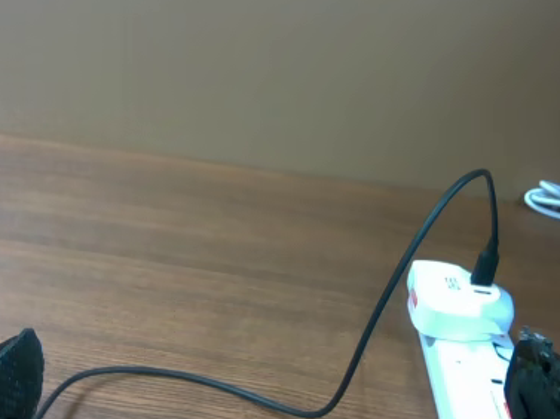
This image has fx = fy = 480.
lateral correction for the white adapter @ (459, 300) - right 0.127 meters
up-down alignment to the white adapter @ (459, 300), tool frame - down 0.142 meters
